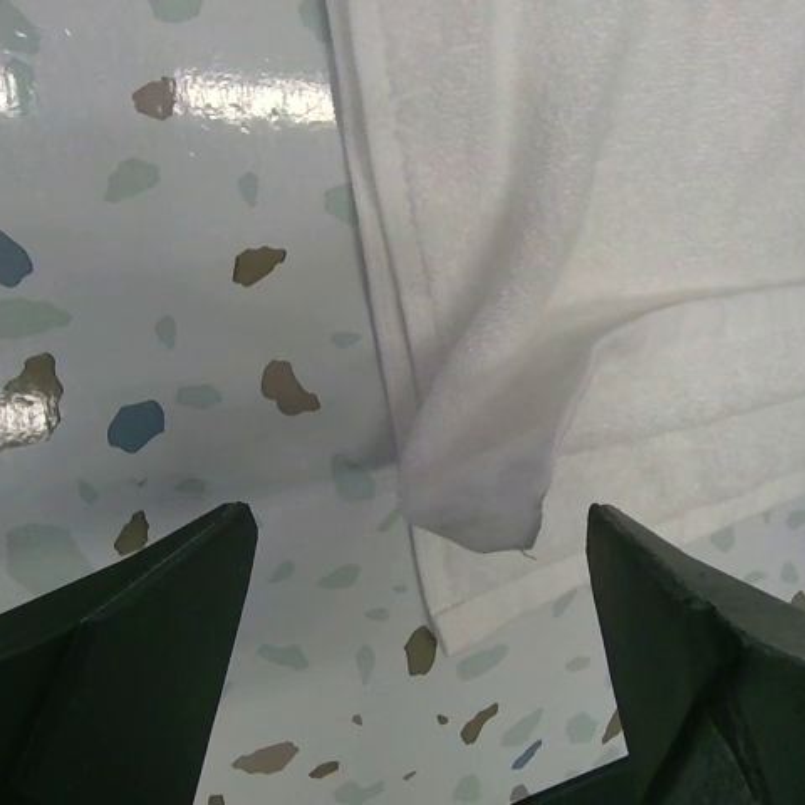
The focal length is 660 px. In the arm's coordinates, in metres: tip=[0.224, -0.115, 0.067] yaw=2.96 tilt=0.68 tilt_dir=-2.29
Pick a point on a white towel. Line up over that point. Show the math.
White towel: at (671, 230)
Where the gripper would land: (350, 440)
Offset right in the image ~ 0.111 m
Offset up in the image ~ 0.063 m
Image right, in the arm's axes = (cos(yaw), sin(yaw)) = (cos(2.96), sin(2.96)) = (-0.984, 0.181)
Image up, in the arm's axes = (-sin(yaw), cos(yaw)) = (-0.181, -0.984)
Move = offset right * image right + offset up * image up = 0.111 * (-0.984, 0.181) + 0.063 * (-0.181, -0.984) = (-0.121, -0.042) m
Goal = tip + move = (0.224, -0.115) + (-0.121, -0.042) = (0.103, -0.157) m
Distance to move = sqrt((-0.121)**2 + (-0.042)**2) = 0.128 m
Lined up already (within 0.02 m)? 0.128 >= 0.02, so no
